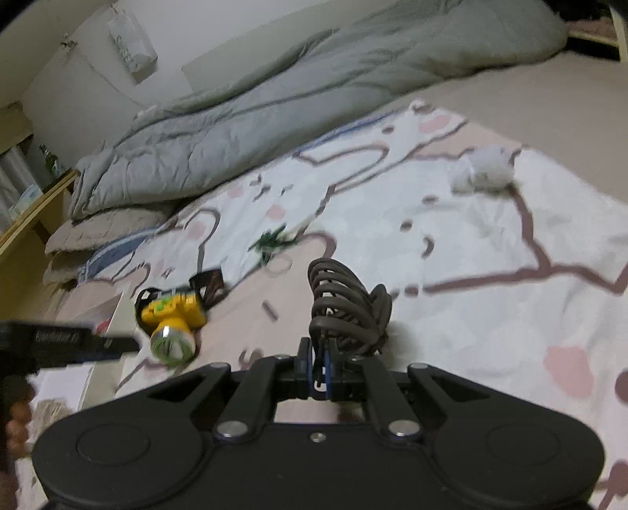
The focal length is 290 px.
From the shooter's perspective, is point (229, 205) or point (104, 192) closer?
point (229, 205)

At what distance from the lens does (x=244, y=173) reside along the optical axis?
73.0 centimetres

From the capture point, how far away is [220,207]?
20.38 inches

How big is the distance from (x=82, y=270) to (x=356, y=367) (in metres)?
0.892

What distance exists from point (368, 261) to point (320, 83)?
1.964 ft

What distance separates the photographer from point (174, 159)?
0.704 m

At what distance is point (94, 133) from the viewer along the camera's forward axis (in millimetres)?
1028

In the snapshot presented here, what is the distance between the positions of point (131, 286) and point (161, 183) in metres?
0.313

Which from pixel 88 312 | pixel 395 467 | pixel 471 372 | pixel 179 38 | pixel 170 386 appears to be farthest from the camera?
pixel 179 38

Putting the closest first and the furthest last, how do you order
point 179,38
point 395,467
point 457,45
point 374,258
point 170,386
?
1. point 395,467
2. point 170,386
3. point 374,258
4. point 457,45
5. point 179,38

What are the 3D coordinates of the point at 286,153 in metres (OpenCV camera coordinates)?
(-0.068, -0.254, 0.701)

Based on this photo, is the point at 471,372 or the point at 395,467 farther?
the point at 471,372

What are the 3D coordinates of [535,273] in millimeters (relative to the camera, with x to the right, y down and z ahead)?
(174, 12, 183)

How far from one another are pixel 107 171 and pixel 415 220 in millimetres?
819

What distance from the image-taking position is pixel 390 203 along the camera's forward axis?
1.116ft

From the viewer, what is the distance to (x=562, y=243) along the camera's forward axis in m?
0.184

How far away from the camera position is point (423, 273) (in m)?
0.241

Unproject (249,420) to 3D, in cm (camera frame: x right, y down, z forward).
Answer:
(-1.5, 3.6, 5.6)

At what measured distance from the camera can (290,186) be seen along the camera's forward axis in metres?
0.479

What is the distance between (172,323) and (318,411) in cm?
19.1

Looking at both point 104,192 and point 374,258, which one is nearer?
point 374,258

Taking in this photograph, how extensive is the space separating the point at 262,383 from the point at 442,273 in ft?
0.652

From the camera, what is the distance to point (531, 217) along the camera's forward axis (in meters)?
0.219
